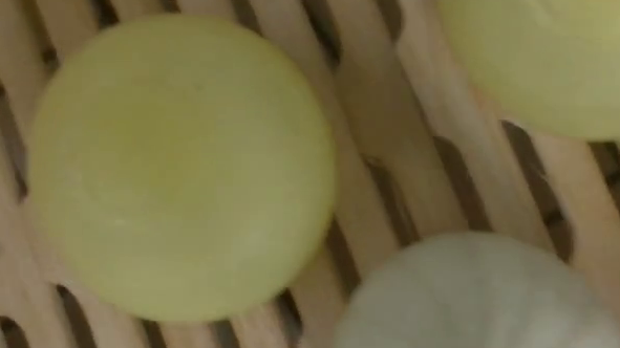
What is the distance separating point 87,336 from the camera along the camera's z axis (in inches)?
7.59

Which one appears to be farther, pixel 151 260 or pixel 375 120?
pixel 375 120

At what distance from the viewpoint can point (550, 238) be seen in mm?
177

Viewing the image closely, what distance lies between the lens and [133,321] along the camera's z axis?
0.188 metres

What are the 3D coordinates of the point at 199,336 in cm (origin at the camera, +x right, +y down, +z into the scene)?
(-2.1, 3.2, 18.6)

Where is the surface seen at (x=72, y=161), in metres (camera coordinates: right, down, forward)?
(-0.039, -0.002, 0.161)

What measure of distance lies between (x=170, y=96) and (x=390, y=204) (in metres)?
0.051

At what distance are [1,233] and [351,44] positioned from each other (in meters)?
0.080

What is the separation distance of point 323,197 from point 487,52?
0.121ft

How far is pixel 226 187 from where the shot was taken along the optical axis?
0.511ft

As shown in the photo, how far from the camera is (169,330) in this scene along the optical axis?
7.37 inches

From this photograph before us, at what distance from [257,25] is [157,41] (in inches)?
1.66

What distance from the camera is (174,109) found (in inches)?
6.12

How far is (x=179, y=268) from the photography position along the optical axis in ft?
0.524

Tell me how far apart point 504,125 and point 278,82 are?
49 millimetres

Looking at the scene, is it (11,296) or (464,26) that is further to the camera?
(11,296)

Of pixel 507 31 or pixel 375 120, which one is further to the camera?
pixel 375 120

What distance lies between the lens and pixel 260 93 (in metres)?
0.157

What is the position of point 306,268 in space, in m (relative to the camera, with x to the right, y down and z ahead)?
(-0.001, 0.018, 0.184)

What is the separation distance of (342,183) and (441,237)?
0.086 ft

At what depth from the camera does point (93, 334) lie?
0.189m
